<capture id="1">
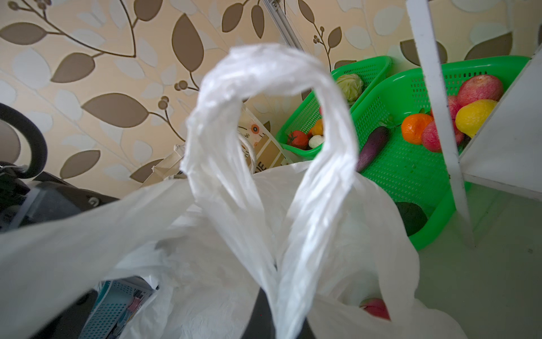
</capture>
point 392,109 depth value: 48.8 centimetres
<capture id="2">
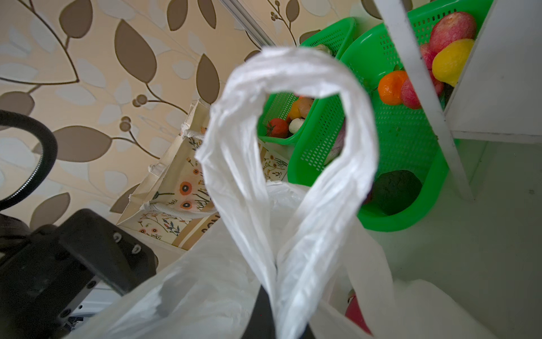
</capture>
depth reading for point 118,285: 11.6 centimetres
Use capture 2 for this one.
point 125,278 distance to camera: 11.8 centimetres
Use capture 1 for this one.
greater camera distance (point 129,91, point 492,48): point 129,91
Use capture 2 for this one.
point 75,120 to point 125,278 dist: 62.5 centimetres
